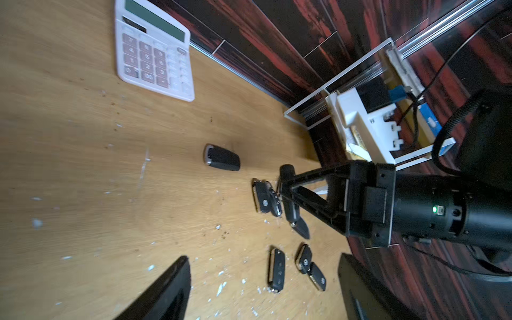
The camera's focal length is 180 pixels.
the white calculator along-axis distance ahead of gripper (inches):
12.1
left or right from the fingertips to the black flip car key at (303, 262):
right
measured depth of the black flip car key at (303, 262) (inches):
16.0
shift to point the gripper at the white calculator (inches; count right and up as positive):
(-7.6, 5.1)
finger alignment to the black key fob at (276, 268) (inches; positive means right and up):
(1.0, -9.1)
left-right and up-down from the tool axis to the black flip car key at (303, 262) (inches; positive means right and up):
(3.6, -11.2)
